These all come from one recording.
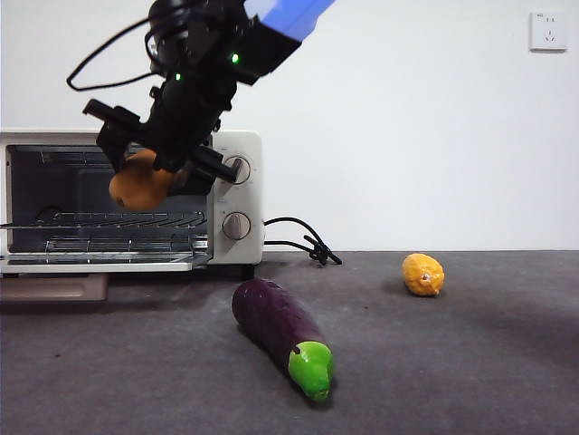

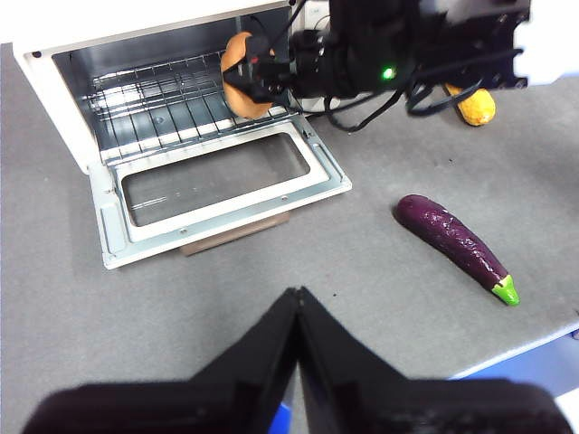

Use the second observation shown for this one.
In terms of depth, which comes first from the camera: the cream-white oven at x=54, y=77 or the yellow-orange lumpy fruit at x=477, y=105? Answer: The cream-white oven.
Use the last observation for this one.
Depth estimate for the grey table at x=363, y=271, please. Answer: Approximately 48.1 cm.
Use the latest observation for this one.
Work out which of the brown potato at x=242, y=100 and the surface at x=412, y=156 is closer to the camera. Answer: The brown potato at x=242, y=100.
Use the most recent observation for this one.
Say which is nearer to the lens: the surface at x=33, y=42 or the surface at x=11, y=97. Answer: The surface at x=33, y=42.
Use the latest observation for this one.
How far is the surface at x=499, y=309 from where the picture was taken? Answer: Approximately 45.6 cm.
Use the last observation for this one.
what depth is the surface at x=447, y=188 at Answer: Approximately 55.5 cm.
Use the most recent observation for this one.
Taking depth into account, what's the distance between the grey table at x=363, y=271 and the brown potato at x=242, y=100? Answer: Approximately 25.1 cm.
